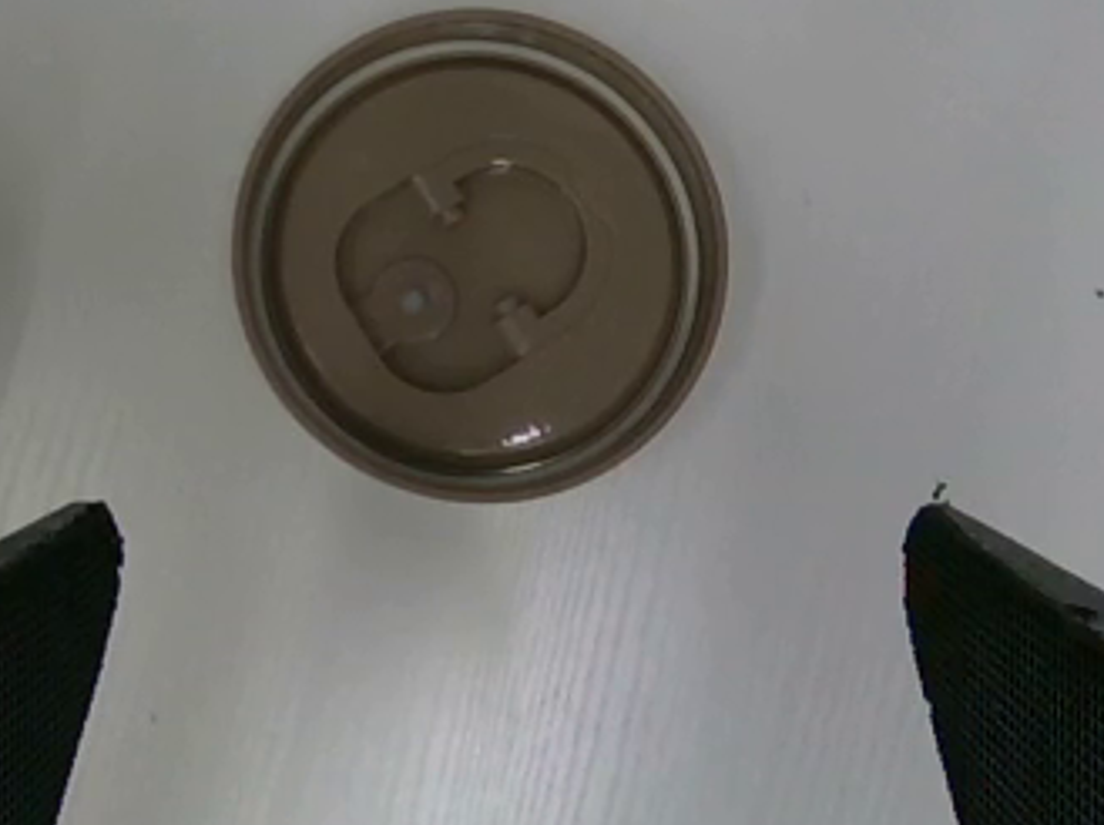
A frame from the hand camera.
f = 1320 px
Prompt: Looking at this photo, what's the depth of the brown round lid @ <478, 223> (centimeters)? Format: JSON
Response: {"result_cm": 32}

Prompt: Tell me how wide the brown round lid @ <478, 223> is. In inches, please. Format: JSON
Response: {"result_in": 5}

